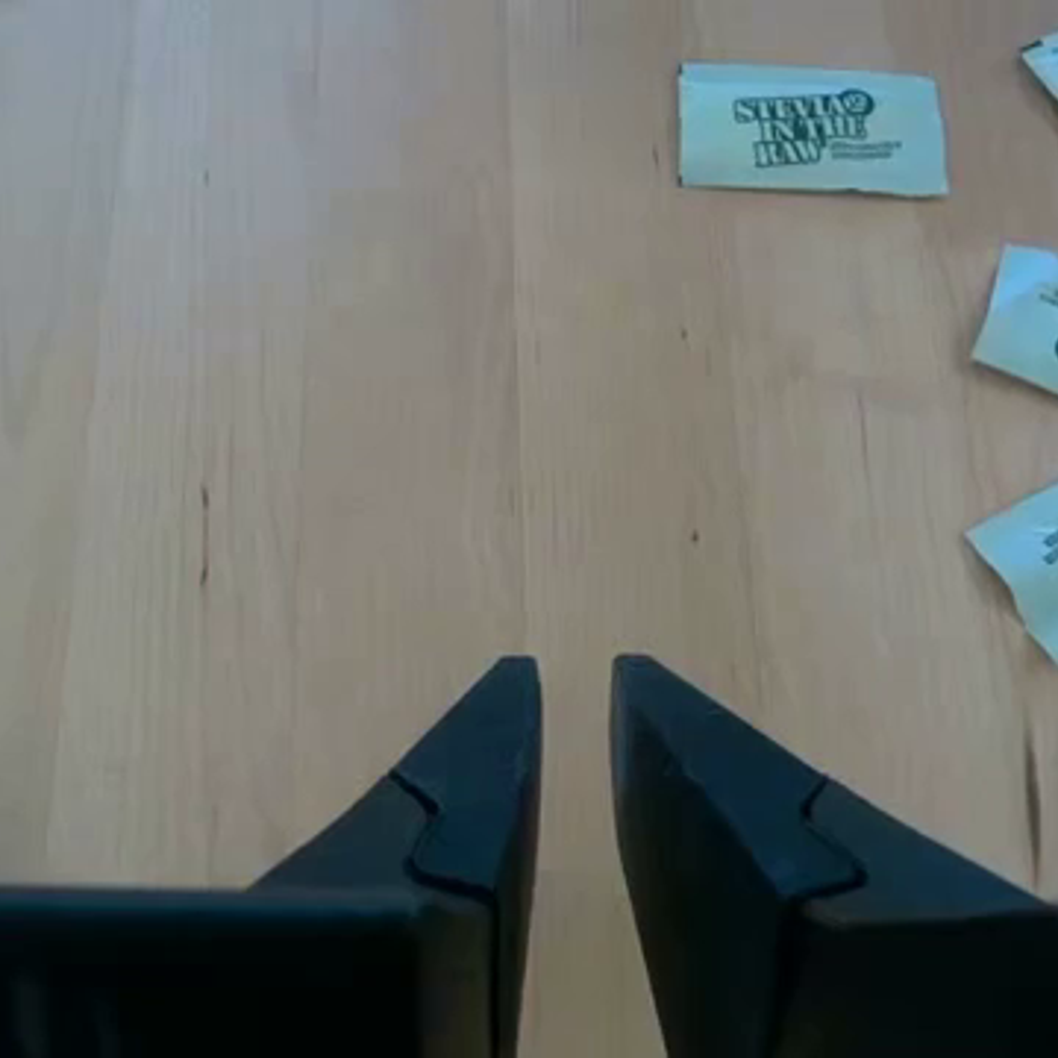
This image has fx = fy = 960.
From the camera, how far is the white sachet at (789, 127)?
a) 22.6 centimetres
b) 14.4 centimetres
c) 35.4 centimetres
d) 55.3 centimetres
a)
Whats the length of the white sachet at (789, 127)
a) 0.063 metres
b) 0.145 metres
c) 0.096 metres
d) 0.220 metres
a)
